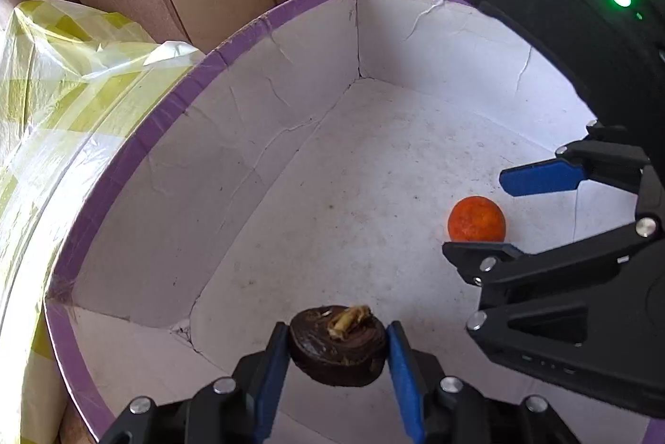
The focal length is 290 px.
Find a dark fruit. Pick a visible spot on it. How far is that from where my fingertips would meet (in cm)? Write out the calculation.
Where the fingertips would meet: at (339, 334), depth ≈ 13.1 cm
Dark fruit: at (337, 346), depth ≈ 10.0 cm
Ahead = object depth − fingertip depth = 10.0 − 13.1 = -3.1 cm
Right of the fingertips ≈ 0.0 cm
Down from the fingertips ≈ -0.4 cm
Straight-line distance = √(ahead² + right² + down²) = √((-3.1)² + 0.0² + (-0.4)²) = 3.1 cm
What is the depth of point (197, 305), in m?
0.182
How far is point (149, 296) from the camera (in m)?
0.137
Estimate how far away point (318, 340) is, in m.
0.102
